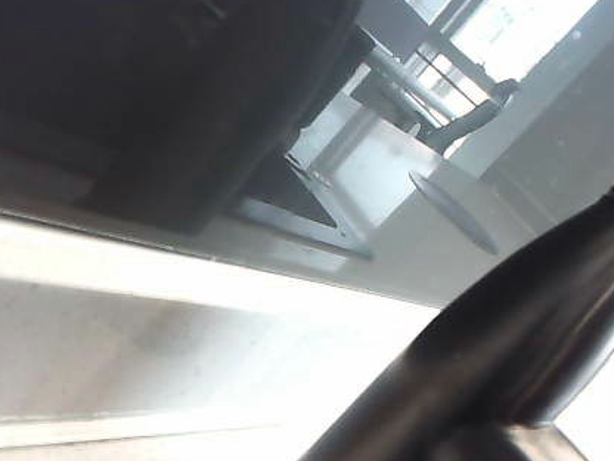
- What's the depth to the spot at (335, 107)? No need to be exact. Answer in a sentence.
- The distance between the camera and the spot at (335, 107) comes out to 208 millimetres.
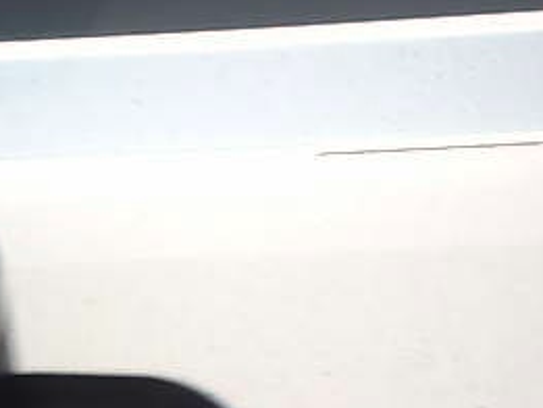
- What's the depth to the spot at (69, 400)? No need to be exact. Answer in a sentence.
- The distance between the camera and the spot at (69, 400) comes out to 108 millimetres.
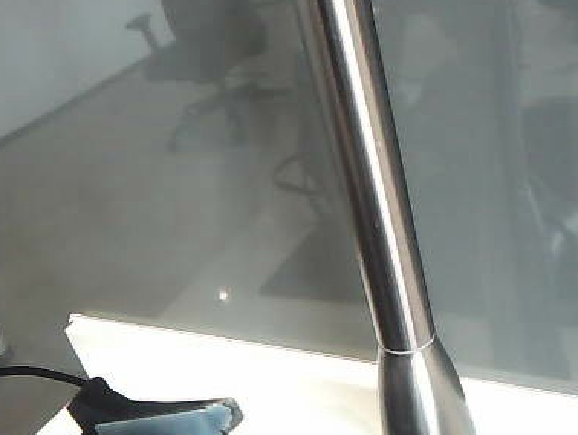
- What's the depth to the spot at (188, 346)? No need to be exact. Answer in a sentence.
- The distance between the camera and the spot at (188, 346) comes out to 473 millimetres.
